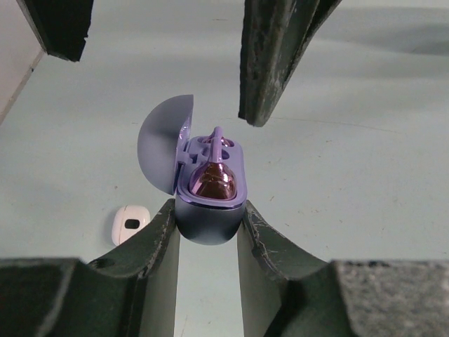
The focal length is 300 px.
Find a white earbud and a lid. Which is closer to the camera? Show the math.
White earbud: at (131, 217), depth ≈ 37.2 cm
Lid: at (164, 133), depth ≈ 11.3 cm
Compare the depths: 11.3 < 37.2
Answer: lid
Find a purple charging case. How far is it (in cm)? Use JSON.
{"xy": [172, 154], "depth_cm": 10.9}
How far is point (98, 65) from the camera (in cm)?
52.7
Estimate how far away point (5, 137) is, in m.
0.489
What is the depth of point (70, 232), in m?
0.402
